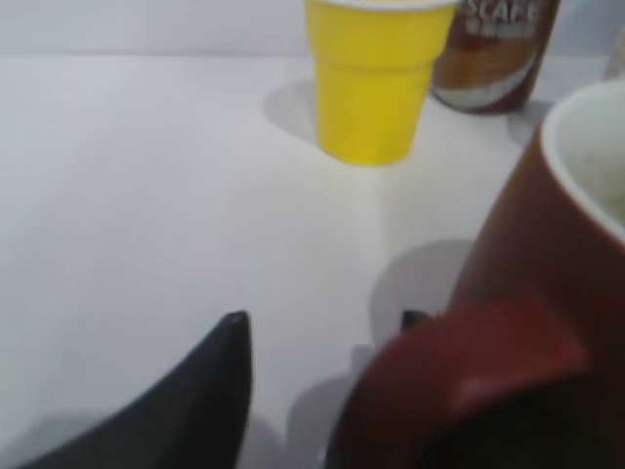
Euclidean distance to the bottle at 491,59 from fingertips = 19.3 centimetres
the yellow paper cup camera distance = 18.5 centimetres
left-right and up-down from the gripper axis to the yellow paper cup = Right: 2.1 centimetres, up: 7.0 centimetres
